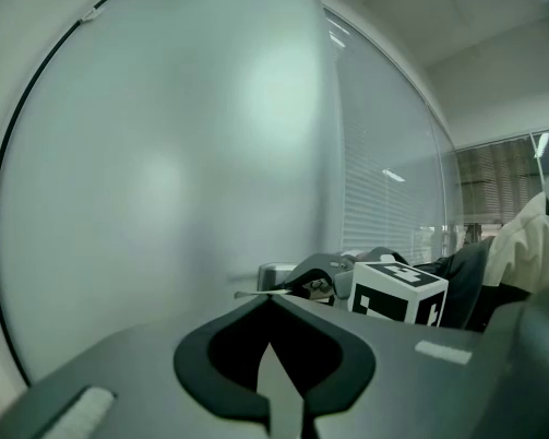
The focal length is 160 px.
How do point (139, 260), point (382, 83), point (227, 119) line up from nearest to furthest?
point (139, 260) < point (227, 119) < point (382, 83)

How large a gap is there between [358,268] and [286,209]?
24.8cm

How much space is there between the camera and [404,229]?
0.565 m

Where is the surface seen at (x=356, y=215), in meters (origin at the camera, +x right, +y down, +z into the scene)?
(0.235, -0.011, 0.448)

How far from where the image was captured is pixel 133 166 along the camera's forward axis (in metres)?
0.238

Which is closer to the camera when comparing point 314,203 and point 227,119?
point 227,119

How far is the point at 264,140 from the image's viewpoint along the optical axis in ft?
1.148

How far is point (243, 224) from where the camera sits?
12.94 inches

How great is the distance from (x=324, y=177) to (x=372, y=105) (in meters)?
0.430

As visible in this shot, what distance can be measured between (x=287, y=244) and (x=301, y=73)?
1.624 feet

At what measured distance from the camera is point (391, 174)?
532mm

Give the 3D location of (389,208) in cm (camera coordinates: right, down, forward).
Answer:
(40.3, -4.0, 51.6)

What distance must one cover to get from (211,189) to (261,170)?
114 mm

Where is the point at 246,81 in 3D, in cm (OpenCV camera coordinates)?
(-6.7, -34.0, 33.2)

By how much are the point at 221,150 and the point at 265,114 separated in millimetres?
147

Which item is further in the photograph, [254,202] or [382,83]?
[382,83]

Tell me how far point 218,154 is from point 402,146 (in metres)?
0.752

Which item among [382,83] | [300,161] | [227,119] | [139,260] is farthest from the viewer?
[382,83]

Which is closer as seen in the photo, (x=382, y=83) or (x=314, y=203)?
(x=314, y=203)

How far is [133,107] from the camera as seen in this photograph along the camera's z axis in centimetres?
22.9

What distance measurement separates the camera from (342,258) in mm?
186

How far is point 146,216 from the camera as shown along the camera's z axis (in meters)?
0.250

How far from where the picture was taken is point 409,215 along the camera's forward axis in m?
0.590
